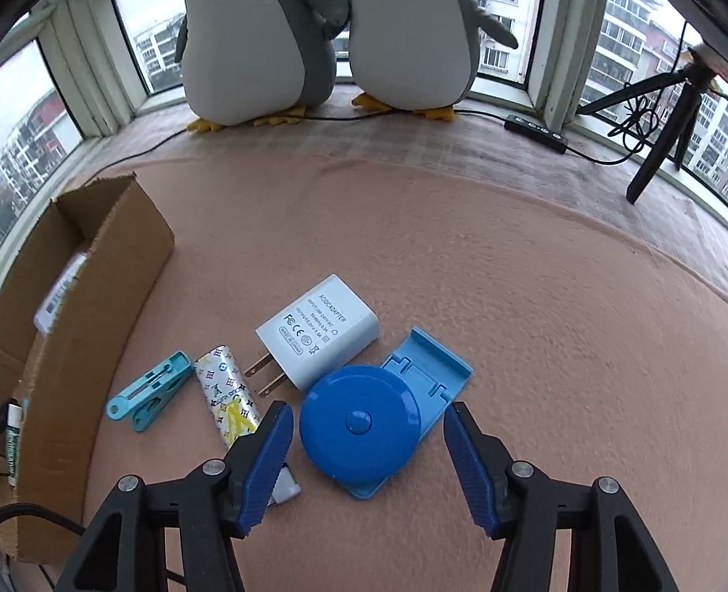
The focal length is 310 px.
Input: i need the depth for the white plug adapter at (321, 330)
Output: 13.3 cm.
Input: Distance of the round blue tape measure at (361, 425) relative to the white plug adapter at (321, 330)?
Output: 4.4 cm.
Input: Depth to the teal clip at (150, 390), please.
Output: 12.5 cm.
Input: depth check: the power strip at (537, 129) beyond the patterned tube at (225, 395)?
Output: Yep.
Input: need distance the patterned tube at (225, 395) to the light-blue holder at (431, 365)
Output: 9.9 cm.
Input: How far is it from the power strip at (537, 129) over to the teal clip at (150, 390)?
Output: 38.4 cm.
Input: What's the camera depth reading for the round blue tape measure at (361, 425)?
Output: 11.4 cm.
Input: I want to know how far the point at (214, 481) is from the point at (291, 230).
Output: 16.0 cm.
